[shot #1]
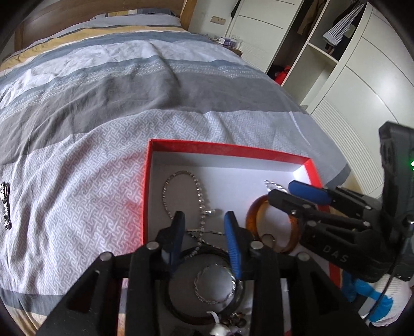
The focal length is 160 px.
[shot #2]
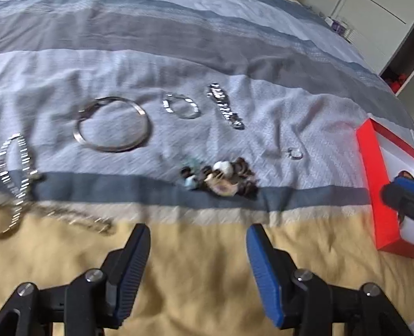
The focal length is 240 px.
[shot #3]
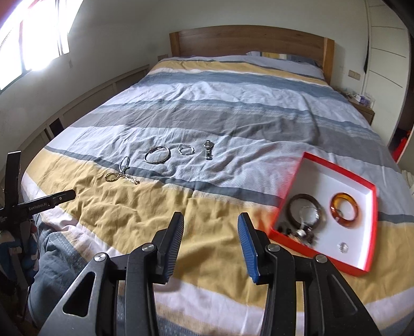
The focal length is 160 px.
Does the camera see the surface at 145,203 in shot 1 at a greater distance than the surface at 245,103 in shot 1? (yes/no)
no
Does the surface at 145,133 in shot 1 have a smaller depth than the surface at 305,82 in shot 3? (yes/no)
yes
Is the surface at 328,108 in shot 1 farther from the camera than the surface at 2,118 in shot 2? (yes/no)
yes
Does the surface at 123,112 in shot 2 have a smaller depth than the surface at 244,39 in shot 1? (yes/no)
yes
